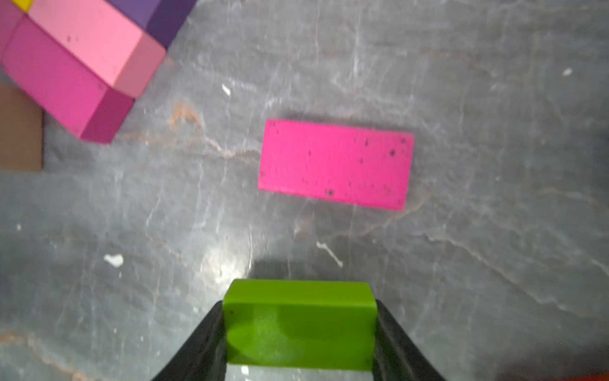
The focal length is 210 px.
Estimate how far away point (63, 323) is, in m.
0.120
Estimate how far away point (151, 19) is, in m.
0.098
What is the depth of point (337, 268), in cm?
10.1
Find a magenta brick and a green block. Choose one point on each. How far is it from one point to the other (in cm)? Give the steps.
Magenta brick: pixel (336, 164), depth ≈ 8.7 cm
Green block: pixel (300, 323), depth ≈ 8.4 cm
Offset in the image plane ≈ 6.0 cm
Depth offset = 8.7 − 8.4 = 0.3 cm
Straight-line distance = √(offset in the image plane² + depth offset²) = √(6.0² + 0.3²) = 6.0 cm
